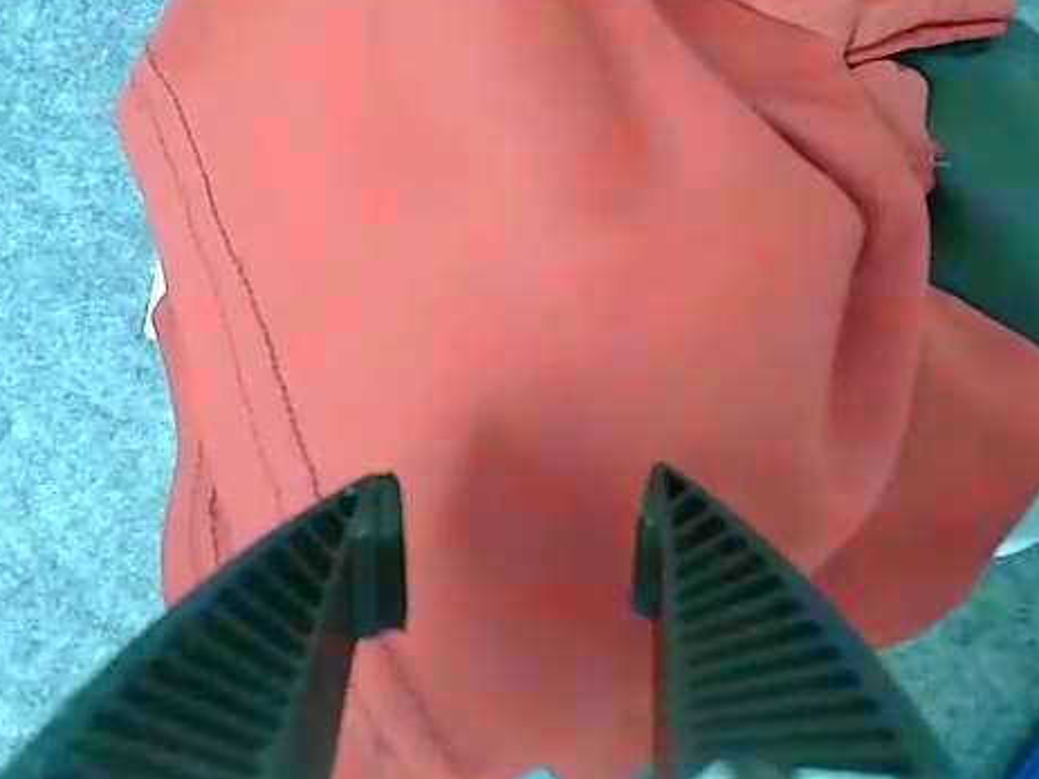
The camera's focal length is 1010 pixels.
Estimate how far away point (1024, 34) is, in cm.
21.7
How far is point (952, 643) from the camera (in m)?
0.27
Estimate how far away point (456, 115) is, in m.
0.16
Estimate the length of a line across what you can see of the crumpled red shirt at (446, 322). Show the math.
Physical size ≈ 13.6 cm
Edge pixels: (162, 350), (928, 277)
Apparent size = sqrt((928 - 162)^2 + (350 - 277)^2) = 769 px
